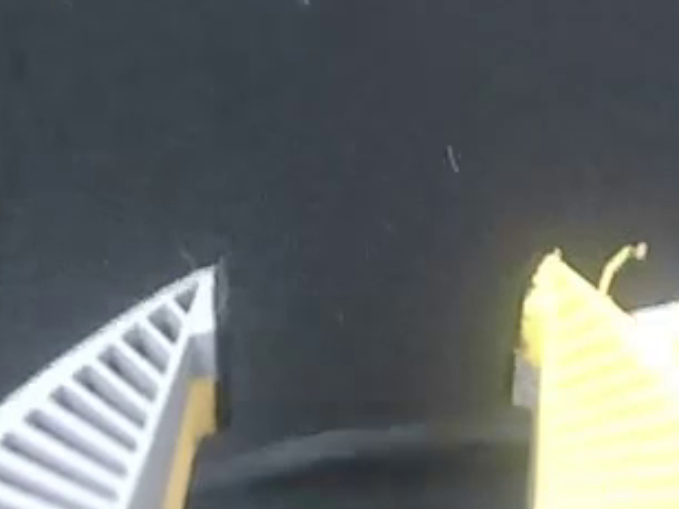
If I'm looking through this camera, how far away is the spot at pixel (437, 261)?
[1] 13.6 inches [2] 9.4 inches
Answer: 2
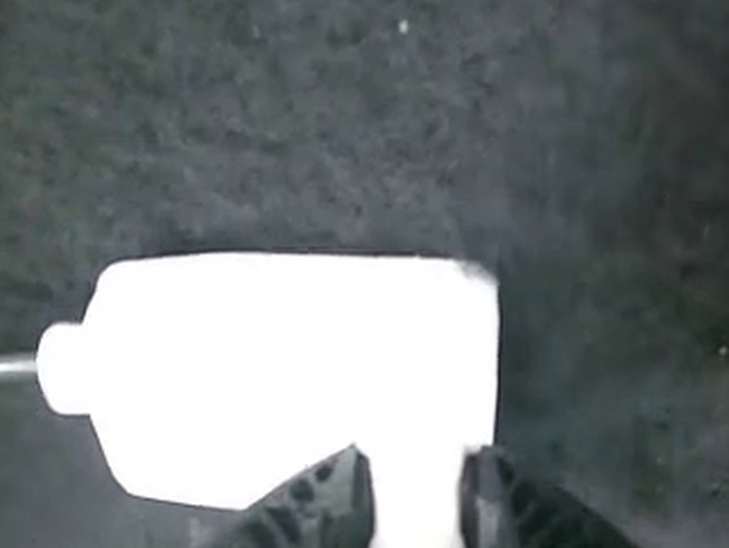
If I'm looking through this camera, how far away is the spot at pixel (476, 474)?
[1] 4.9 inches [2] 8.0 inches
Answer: 1
